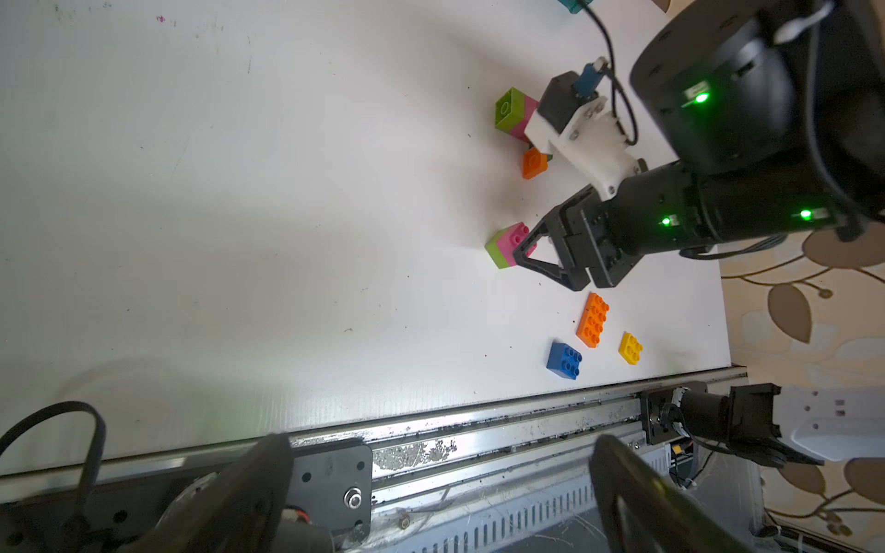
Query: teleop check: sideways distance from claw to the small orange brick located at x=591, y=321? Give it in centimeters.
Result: The sideways correction needed to align the end effector with the small orange brick located at x=591, y=321 is 20.0 cm right.
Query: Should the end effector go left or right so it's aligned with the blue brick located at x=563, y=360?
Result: In the photo, the blue brick located at x=563, y=360 is found to the right of the gripper.
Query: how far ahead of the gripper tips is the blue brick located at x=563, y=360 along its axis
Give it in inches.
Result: Projected onto the approach axis, the distance from the fingertips to the blue brick located at x=563, y=360 comes to 8.6 in.
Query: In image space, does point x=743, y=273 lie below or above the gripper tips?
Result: In the camera image, point x=743, y=273 is above the gripper tips.
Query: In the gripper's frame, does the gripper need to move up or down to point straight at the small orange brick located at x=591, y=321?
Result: In the gripper's own frame, the vertical direction toward the small orange brick located at x=591, y=321 is down.
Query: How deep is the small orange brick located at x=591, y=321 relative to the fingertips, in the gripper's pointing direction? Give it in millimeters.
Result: Moving straight along its axis, the tool tip reaches the level of the small orange brick located at x=591, y=321 after 274 mm.
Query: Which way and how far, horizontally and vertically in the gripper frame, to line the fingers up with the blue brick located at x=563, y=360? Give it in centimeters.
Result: In the gripper's frame, pointing the fingers straight at the blue brick located at x=563, y=360 calls for a shift of 14.6 cm right and 15.9 cm down.
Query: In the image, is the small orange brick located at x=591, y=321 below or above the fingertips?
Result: In the image, the small orange brick located at x=591, y=321 is above the fingertips.
